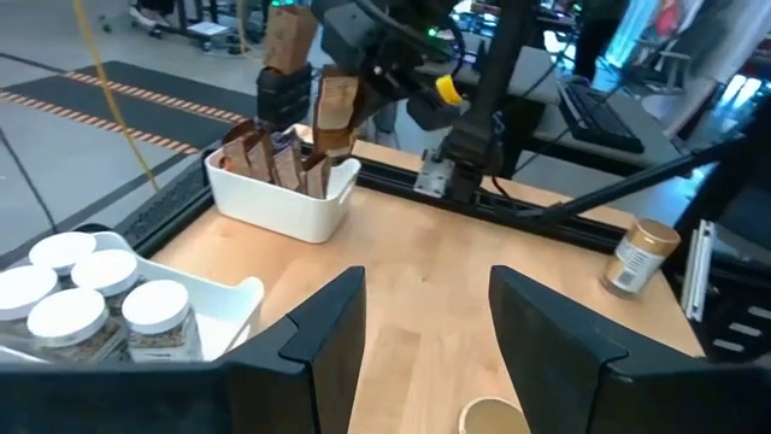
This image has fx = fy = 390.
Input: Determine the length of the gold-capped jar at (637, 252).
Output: 0.116 meters
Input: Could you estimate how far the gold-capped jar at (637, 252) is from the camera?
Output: 0.537 meters
